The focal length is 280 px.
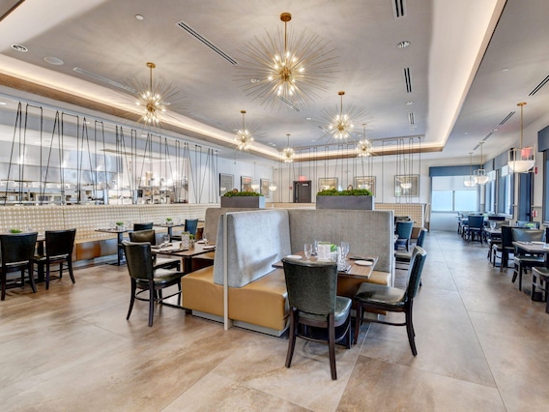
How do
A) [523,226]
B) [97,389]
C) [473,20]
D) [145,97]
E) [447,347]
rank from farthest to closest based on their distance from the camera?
[523,226], [145,97], [473,20], [447,347], [97,389]

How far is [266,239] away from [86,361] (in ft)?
7.37

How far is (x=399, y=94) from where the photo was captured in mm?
6160

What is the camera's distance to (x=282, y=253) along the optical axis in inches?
167

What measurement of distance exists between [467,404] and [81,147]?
1042 centimetres

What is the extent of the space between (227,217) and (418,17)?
344 centimetres

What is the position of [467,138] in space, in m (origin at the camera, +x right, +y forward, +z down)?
(6.02, 8.99, -2.10)

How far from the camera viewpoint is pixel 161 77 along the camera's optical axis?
5.29 metres

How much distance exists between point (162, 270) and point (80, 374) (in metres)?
1.80

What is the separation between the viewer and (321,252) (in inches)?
122

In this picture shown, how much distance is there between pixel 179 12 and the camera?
11.4 feet

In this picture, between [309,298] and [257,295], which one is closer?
[309,298]

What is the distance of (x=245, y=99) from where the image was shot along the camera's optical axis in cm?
646

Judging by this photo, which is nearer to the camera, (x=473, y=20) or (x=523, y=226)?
(x=473, y=20)

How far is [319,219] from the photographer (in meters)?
4.40

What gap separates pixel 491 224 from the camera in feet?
27.7

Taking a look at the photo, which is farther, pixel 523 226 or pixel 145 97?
pixel 523 226

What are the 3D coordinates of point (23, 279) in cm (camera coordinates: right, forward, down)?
(-417, 467, 123)

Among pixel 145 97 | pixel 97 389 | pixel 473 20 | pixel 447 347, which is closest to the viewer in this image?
pixel 97 389

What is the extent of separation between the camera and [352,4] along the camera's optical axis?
3.36 meters

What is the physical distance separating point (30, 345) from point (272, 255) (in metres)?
2.77

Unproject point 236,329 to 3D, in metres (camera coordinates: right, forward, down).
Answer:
(-0.44, 3.28, 1.42)

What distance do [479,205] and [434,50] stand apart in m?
11.5
